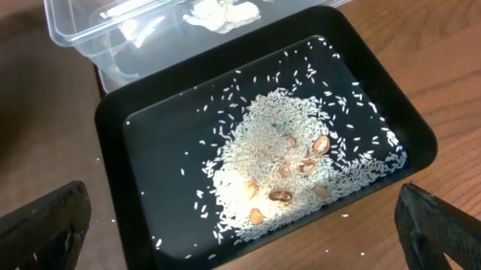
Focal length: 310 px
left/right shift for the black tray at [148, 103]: left: 0.098 m
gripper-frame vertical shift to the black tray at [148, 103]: down: 0.075 m
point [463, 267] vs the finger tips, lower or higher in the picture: lower
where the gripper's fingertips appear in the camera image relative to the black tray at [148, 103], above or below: below
